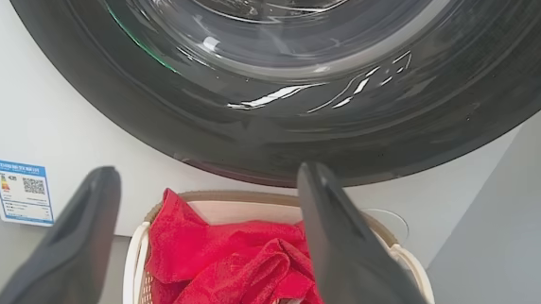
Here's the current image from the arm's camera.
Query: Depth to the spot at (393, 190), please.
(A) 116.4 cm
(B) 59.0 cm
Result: B
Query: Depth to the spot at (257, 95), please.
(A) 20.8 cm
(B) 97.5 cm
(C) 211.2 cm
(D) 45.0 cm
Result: D
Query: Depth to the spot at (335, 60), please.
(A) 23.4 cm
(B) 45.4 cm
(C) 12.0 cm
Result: B
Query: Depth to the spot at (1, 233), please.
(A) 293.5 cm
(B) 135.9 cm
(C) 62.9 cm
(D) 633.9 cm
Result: C
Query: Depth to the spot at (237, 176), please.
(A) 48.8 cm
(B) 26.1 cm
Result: A
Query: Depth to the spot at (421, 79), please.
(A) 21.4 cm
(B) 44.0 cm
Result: B
